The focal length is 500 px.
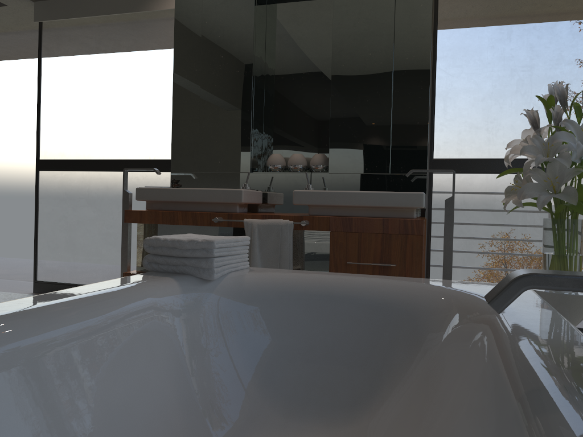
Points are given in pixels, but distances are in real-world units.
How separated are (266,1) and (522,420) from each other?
11.5 ft

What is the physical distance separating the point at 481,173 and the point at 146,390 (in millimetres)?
2403

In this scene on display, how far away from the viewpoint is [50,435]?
105 cm

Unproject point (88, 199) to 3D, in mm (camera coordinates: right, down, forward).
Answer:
(-2545, -176, 6329)

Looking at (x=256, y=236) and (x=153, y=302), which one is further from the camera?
(x=256, y=236)

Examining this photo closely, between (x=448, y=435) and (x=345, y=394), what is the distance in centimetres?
55

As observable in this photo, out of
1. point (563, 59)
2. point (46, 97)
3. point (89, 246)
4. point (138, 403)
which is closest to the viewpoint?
point (138, 403)

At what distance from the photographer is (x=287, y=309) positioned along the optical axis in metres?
1.81

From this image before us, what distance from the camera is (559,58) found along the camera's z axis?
210 inches

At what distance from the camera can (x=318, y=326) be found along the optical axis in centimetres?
178

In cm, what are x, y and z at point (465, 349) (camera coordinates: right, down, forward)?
(47, 37, 137)

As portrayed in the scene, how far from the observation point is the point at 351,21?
324cm

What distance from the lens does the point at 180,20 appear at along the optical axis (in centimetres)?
361

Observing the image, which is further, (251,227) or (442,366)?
(251,227)

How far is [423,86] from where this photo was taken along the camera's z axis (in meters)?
3.13

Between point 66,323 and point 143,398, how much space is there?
0.31m

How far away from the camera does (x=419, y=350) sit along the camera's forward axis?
158 cm

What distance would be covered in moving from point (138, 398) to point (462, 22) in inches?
341

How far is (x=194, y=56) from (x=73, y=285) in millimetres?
2014

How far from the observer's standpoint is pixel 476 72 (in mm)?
5430

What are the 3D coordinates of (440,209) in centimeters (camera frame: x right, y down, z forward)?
(256, -7, 869)

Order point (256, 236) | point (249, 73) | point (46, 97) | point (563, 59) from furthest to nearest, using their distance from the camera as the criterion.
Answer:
point (46, 97), point (563, 59), point (249, 73), point (256, 236)

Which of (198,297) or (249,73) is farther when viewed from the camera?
(249,73)
